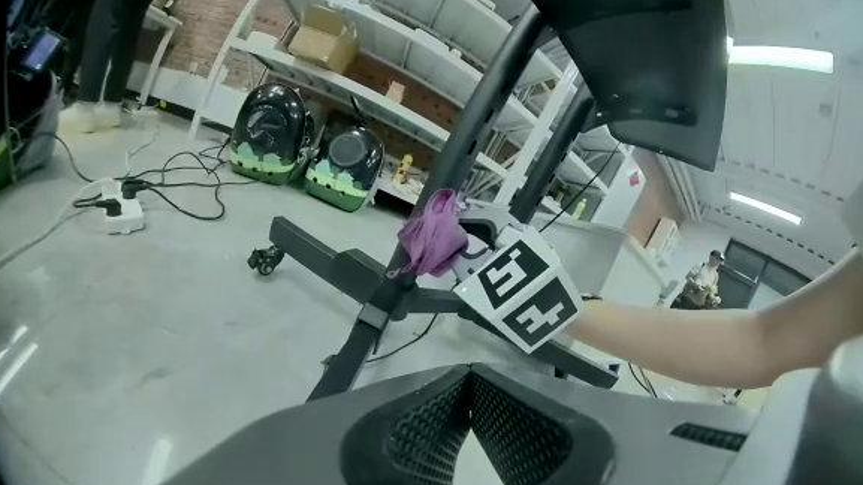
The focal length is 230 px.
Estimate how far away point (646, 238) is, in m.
3.455
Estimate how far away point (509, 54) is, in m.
0.253
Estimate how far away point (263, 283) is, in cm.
35.1
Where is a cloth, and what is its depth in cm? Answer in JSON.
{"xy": [428, 229], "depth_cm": 25.8}
